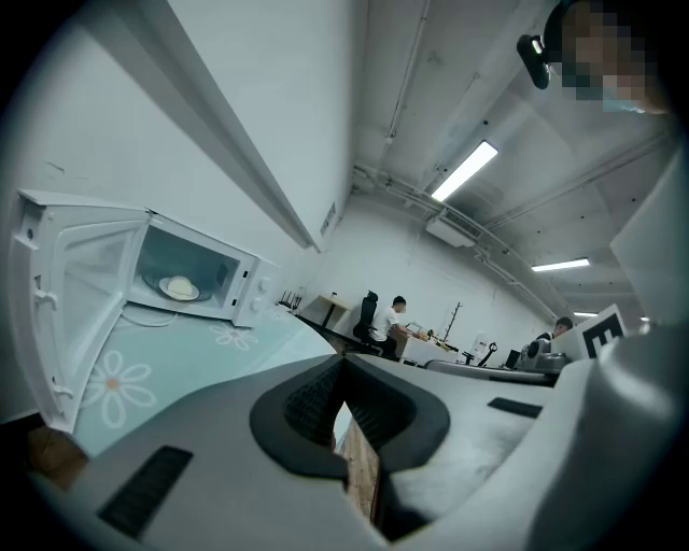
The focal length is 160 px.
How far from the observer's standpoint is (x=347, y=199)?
3469 millimetres

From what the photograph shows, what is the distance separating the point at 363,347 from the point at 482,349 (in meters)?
2.966

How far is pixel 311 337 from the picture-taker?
0.759 m

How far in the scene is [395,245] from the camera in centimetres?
342.7

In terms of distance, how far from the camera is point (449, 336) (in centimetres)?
321.8

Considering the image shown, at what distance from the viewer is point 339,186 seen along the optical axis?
2.466m

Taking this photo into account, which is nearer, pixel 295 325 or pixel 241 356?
pixel 241 356

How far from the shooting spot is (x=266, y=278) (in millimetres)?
510

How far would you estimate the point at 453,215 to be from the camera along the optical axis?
2.677 m

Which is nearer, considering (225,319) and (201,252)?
(225,319)

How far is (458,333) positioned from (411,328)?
49.75 inches

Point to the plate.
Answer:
[164,284]

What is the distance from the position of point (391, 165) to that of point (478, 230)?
2147mm

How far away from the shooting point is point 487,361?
2.379m

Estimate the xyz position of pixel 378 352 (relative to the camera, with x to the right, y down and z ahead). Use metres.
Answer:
(0.672, 1.496, 3.007)

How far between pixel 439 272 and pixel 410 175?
6.995 feet

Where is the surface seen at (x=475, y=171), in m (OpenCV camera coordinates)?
(1.554, -1.251, 1.422)

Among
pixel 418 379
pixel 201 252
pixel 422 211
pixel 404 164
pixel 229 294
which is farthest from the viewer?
pixel 422 211
